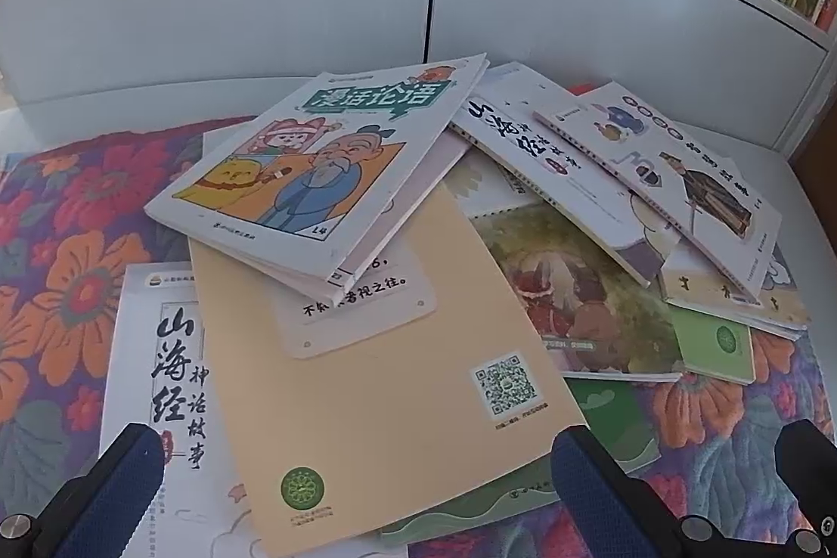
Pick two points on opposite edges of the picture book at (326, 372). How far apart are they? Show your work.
Actual size ≈ 16.1 cm
Endpoints: (221, 404), (523, 314)
Size in the image = √((523 − 221)² + (404 − 314)²) = 315 px
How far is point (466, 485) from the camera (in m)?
0.194
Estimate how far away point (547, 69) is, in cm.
38.9
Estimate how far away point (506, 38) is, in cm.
37.0
